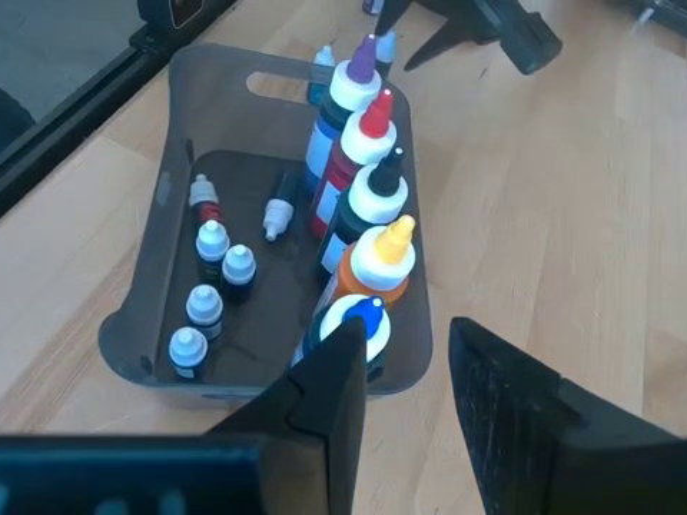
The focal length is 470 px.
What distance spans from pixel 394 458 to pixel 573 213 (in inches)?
9.89

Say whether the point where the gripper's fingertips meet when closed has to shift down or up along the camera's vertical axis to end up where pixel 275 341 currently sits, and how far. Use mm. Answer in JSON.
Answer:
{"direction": "down", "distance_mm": 31}

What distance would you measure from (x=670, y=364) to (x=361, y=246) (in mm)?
275

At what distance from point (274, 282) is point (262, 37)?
0.227 meters

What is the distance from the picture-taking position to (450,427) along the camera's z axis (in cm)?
27.3

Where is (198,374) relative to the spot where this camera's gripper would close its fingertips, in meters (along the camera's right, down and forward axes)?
(-0.094, 0.044, 0.143)

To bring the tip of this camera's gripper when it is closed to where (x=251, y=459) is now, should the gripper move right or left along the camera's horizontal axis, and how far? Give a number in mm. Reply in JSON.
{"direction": "left", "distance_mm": 24}

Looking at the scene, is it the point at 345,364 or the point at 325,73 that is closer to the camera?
the point at 345,364

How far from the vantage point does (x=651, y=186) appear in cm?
41.5

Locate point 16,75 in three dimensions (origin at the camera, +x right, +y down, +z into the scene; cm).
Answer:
(-100.6, -56.3, 148.2)

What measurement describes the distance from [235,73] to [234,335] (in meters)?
0.154

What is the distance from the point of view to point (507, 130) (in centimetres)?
40.8

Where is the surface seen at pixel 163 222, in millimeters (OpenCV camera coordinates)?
(-109, -21, 289)

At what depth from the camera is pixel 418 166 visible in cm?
36.6

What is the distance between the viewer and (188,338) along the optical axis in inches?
9.25

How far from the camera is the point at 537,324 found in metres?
0.320

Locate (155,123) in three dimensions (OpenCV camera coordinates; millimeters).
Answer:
(-131, -93, 332)

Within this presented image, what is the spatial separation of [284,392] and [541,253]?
0.326m

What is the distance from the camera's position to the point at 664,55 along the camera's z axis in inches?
20.94

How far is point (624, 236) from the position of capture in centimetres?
37.8

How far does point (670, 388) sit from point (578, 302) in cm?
8.6

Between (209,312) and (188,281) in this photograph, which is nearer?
(209,312)

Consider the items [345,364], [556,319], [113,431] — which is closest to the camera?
[345,364]

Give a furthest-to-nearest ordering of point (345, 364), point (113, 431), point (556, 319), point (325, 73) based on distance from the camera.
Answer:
point (556, 319), point (325, 73), point (113, 431), point (345, 364)

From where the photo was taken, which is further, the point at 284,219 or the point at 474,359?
the point at 284,219

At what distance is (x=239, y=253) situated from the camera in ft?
0.846

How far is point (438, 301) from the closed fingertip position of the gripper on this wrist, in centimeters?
20.9
